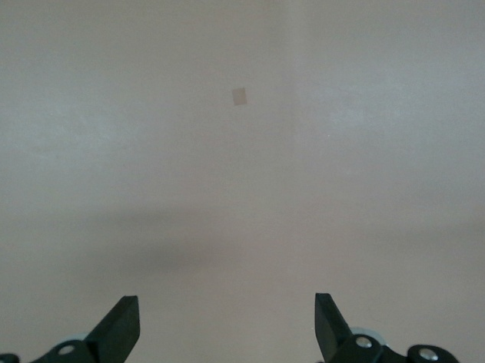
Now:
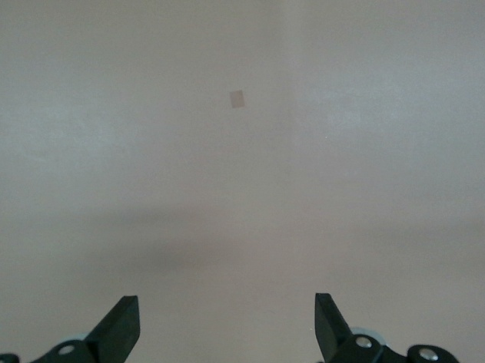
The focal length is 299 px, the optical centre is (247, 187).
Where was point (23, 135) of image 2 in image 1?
[24, 131]
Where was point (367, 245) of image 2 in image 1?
[369, 244]
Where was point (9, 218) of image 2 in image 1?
[9, 215]
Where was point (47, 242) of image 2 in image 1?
[47, 239]
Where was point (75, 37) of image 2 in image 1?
[77, 33]
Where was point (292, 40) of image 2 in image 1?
[295, 37]
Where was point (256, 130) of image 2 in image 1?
[258, 128]
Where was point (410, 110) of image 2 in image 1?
[414, 109]
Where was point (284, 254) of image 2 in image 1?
[286, 252]
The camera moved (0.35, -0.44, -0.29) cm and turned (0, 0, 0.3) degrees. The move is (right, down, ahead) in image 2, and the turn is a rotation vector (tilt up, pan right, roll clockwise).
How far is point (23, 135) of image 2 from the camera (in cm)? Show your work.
Match in image 1: (24, 131)
Lens distortion: small
With the camera's turn undone = (24, 131) rotated by (0, 0, -0.3) degrees = (24, 132)
Shift in y = 132 - 135 = -3 px, too small to triangulate
Depth ≈ 55.7 cm
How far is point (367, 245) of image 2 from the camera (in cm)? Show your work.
Match in image 1: (369, 244)
Lens distortion: small
With the camera's turn undone = (369, 244) rotated by (0, 0, -0.3) degrees = (369, 243)
Shift in x = 369 - 367 = 2 px, too small to triangulate
Depth ≈ 57.2 cm
